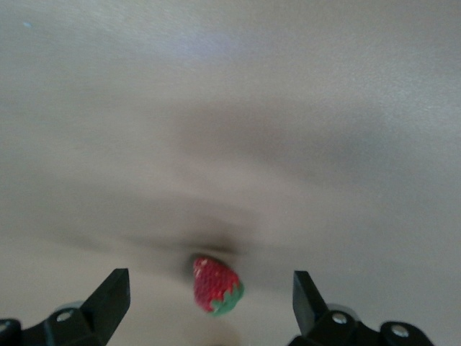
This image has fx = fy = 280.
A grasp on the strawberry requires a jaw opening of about 0.032 m.
